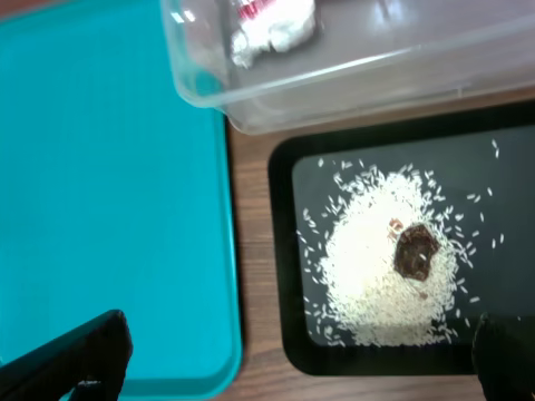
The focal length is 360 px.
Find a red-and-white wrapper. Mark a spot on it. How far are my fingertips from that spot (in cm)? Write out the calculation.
Where the fingertips would meet: at (299, 331), depth ≈ 9.5 cm
Red-and-white wrapper: at (276, 21), depth ≈ 30.3 cm
Ahead = object depth - fingertip depth = 30.3 - 9.5 = 20.8 cm
Right of the fingertips ≈ -1.9 cm
Down from the fingertips ≈ -18.4 cm
Total distance = sqrt(ahead^2 + right^2 + down^2) = sqrt(20.8^2 + (-1.9)^2 + (-18.4)^2) = 27.8 cm
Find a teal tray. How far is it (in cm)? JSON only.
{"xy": [104, 227], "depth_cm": 37.1}
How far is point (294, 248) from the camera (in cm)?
31.8
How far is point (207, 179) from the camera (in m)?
0.35
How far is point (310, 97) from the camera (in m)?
0.27
